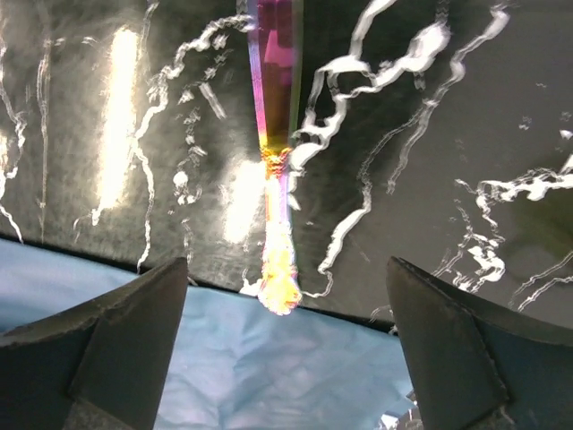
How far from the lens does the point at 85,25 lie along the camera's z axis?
148 mm

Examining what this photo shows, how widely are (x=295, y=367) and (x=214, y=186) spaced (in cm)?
15.2

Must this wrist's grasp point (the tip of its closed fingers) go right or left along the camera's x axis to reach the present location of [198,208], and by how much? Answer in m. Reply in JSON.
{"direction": "left", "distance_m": 0.049}

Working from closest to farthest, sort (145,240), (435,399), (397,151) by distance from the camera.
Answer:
(435,399)
(397,151)
(145,240)

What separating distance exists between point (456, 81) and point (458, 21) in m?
0.024

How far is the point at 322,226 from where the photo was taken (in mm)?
198

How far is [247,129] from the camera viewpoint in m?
0.170

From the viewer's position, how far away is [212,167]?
0.180 m

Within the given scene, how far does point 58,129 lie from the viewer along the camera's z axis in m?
0.171

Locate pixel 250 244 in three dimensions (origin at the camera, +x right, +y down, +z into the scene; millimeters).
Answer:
(-23, 15, 205)

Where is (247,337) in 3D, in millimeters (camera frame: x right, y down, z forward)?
(-29, 82, 241)

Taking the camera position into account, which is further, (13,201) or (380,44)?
(13,201)

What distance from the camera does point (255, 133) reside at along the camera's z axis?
17.2 cm

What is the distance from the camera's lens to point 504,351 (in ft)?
0.221

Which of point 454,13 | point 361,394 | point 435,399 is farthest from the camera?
point 361,394

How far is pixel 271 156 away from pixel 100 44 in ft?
0.294

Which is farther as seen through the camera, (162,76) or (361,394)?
(361,394)

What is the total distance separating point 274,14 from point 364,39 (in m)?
0.040

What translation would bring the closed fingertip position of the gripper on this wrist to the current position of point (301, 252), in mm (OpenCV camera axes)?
(8, 0, 58)

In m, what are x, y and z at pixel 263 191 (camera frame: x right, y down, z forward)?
(-0.014, -0.015, 0.187)

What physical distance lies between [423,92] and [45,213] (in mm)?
209

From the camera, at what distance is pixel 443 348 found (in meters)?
0.095

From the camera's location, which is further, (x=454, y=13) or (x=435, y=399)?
(x=454, y=13)

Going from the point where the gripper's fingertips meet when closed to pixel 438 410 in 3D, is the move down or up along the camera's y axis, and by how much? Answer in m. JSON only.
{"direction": "down", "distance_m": 0.035}

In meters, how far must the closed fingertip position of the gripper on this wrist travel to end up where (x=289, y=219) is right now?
0.051

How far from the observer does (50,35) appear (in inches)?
5.90

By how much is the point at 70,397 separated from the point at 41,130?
0.150 metres
